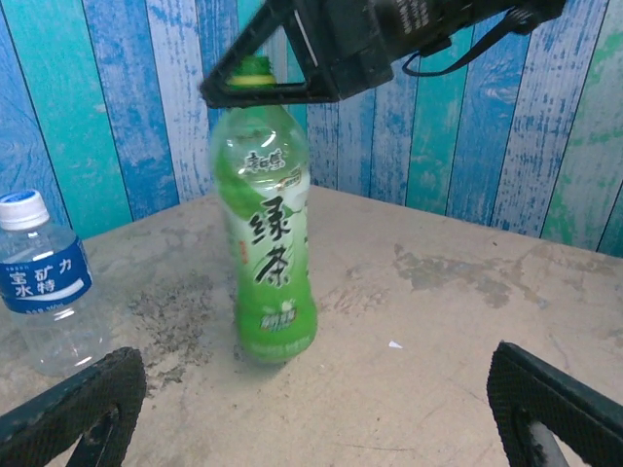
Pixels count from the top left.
From the look of it, the spot at pixel (307, 109) is 81 centimetres from the camera.
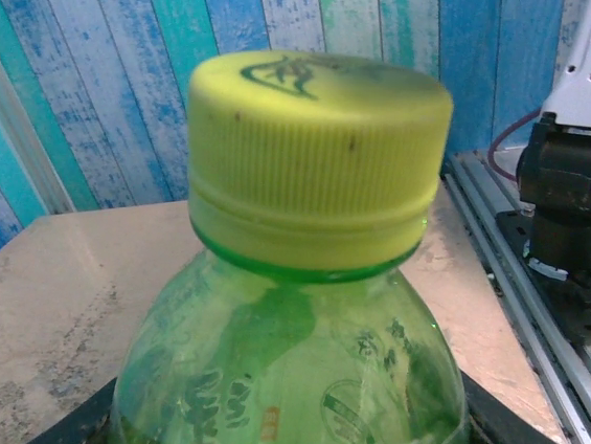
From the look of it, the spot at pixel (69, 349) is 43 centimetres from the camera.
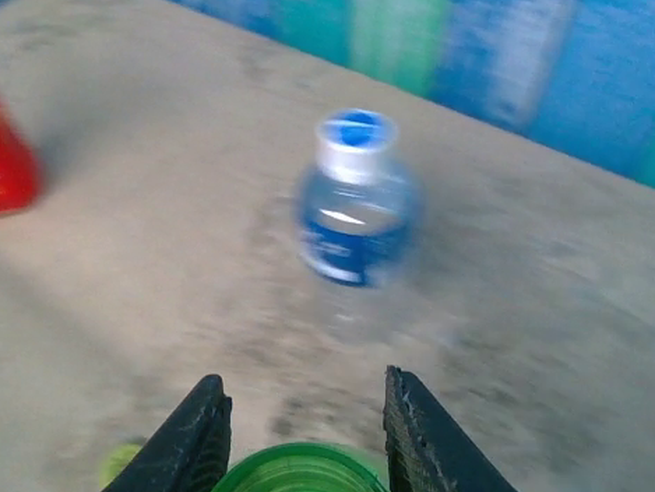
From the look of it, the spot at pixel (504, 468) is 32 centimetres from the camera.
